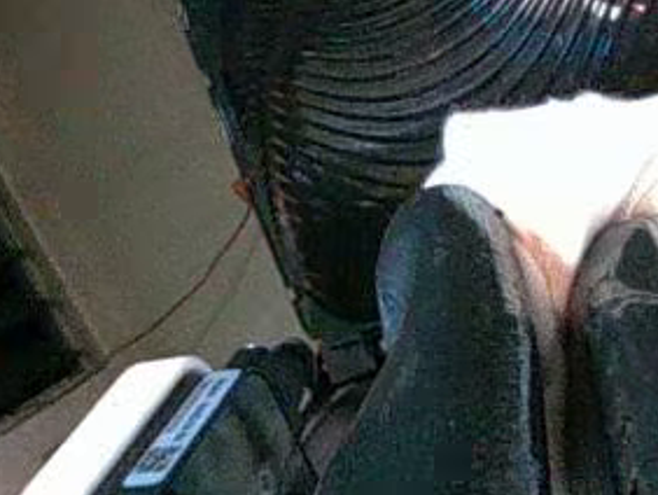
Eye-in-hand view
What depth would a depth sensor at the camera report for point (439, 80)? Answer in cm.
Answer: 68.2
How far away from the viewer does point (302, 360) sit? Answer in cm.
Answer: 18.6
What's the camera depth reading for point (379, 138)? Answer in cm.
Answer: 72.0
